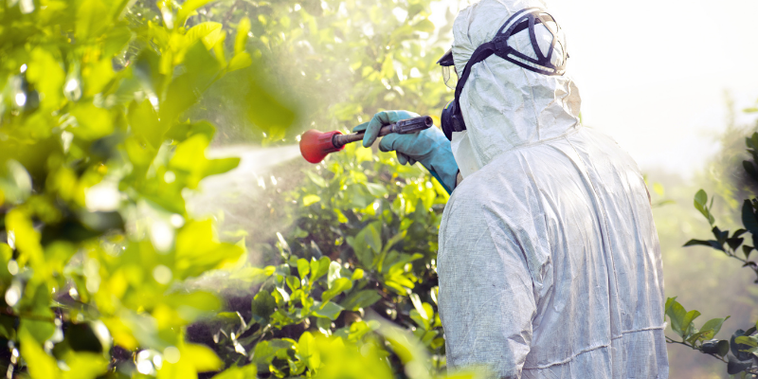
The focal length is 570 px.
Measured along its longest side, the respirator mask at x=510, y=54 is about 0.9ft.
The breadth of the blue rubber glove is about 0.4ft.
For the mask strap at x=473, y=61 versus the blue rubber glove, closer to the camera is the mask strap.
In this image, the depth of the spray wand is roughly 4.4ft.
